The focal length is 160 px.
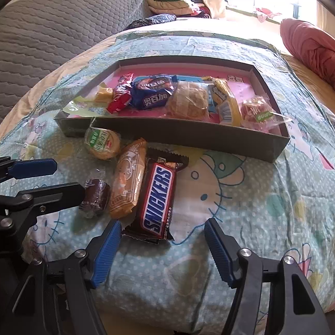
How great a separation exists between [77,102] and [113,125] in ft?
0.292

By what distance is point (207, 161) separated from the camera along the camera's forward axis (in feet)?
0.516

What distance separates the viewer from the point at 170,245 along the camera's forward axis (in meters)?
0.114

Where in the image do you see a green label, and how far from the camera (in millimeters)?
[103, 144], 153 millimeters

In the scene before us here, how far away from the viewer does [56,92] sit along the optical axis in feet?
0.985

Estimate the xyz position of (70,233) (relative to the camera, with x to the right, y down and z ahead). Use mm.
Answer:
(-94, 62, 121)

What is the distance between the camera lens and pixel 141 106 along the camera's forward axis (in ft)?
0.677

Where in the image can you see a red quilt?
[333, 64]

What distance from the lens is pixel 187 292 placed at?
9.1 centimetres

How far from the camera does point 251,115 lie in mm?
147

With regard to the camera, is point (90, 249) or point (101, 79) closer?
point (90, 249)

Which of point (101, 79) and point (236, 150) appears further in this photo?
point (101, 79)

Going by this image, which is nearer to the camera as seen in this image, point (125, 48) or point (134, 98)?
point (134, 98)

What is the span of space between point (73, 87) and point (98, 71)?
105 millimetres

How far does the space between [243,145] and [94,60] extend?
542 millimetres

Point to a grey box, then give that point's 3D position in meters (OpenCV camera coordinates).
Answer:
(192, 139), at (0.025, -0.029, 0.160)

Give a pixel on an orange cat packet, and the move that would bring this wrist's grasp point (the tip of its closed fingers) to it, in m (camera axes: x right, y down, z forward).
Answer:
(128, 180), offset (-0.031, -0.036, 0.006)

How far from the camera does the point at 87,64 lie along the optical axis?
0.401 m

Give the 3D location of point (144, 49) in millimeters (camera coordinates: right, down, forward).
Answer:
(-69, -386, 407)

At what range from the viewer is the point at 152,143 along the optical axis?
17.5cm

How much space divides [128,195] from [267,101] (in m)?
0.222

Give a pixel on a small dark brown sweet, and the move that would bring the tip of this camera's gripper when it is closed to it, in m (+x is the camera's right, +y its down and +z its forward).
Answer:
(94,197), offset (-0.062, -0.022, 0.001)
